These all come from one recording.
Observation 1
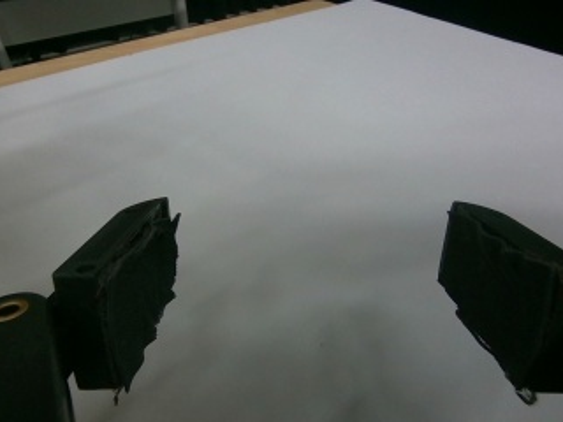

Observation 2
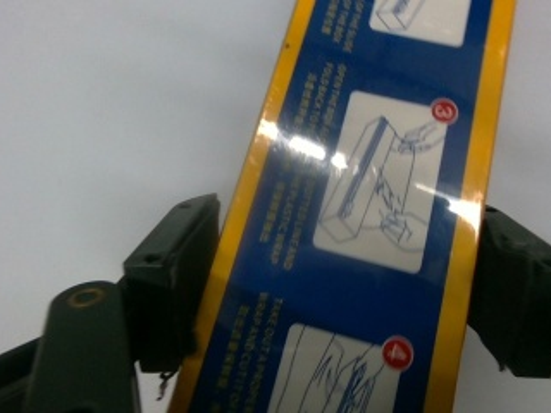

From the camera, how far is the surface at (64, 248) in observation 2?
The camera is 14.1 centimetres from the surface at (64, 248) in observation 2.

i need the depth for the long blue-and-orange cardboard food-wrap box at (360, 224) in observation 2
7.7 centimetres or so.

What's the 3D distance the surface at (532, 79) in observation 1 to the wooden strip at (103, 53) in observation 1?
I'd say 47.4 centimetres.

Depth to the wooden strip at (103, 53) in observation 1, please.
Roughly 43.0 centimetres from the viewpoint.

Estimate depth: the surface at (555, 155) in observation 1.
It's about 30.8 centimetres away.

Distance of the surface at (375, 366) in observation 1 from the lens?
17.7 centimetres from the camera.

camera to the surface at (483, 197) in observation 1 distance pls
Roughly 26.8 centimetres from the viewpoint.

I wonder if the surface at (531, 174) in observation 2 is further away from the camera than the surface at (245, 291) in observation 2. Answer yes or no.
yes

